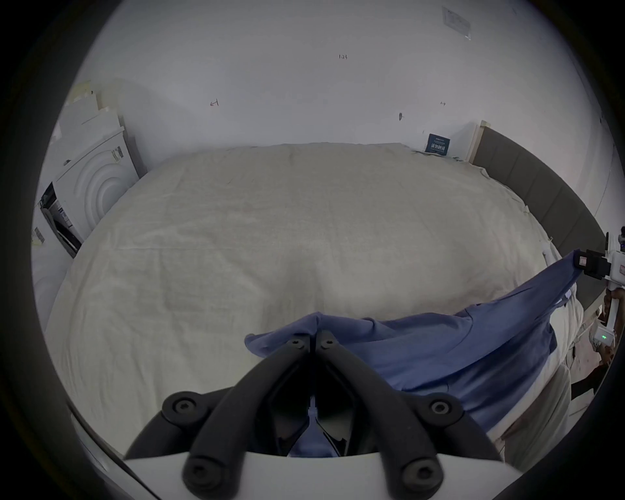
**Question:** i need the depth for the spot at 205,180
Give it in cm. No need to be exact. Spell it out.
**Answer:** Fifty-four centimetres

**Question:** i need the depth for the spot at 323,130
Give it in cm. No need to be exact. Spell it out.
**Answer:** Eighty-three centimetres

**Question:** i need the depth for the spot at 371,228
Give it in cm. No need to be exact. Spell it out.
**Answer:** Thirty-seven centimetres

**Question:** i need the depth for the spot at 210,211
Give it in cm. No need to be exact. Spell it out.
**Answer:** Forty-one centimetres

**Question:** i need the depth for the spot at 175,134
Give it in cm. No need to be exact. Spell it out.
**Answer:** Seventy-three centimetres

